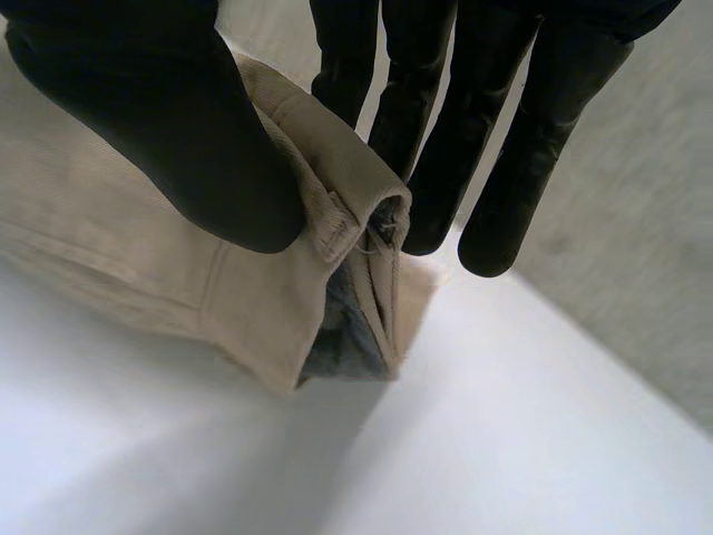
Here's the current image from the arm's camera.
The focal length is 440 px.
Give the 3D distance separating pixel [303, 22] and pixel [695, 443].
Options: 7.8 in | 20.4 in | 33.0 in | 12.6 in
=> 33.0 in
Can you tell how far pixel [520, 339] is from the camera?
Options: 19.0 in | 36.8 in
=> 19.0 in
is pixel [303, 22] nearer to camera compared to pixel [550, 426]
Options: Yes | No
=> No
If I'm looking through this camera, how far away is pixel [695, 443]?
Options: 11.0 in | 35.8 in | 64.5 in | 19.9 in
=> 19.9 in
What's the distance between pixel [520, 339] and pixel [453, 304]?
Options: 0.7 in | 2.1 in | 3.5 in | 1.2 in
=> 3.5 in
Which lies at a shorter distance from the camera: pixel [453, 304] or pixel [206, 365]?
Options: pixel [206, 365] | pixel [453, 304]
=> pixel [206, 365]
How much distance separates the camera from pixel [480, 404]?
Options: 7.3 in | 13.6 in
=> 13.6 in
